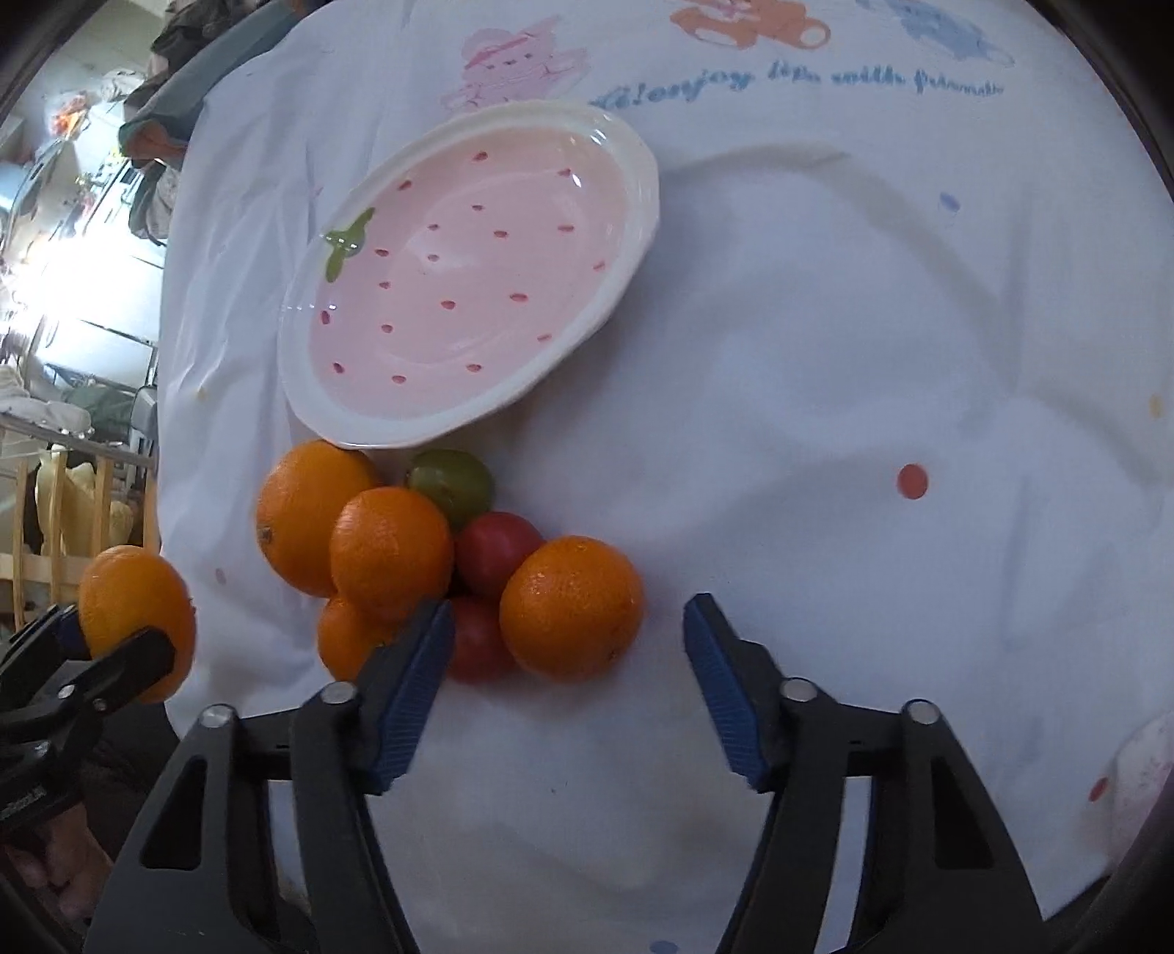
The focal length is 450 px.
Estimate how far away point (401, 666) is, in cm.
8.6
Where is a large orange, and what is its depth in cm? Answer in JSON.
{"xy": [572, 604], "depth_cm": 11.4}
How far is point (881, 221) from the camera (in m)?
0.120
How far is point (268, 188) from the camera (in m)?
0.272
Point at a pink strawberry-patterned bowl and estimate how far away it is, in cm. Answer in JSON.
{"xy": [491, 246], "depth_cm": 19.2}
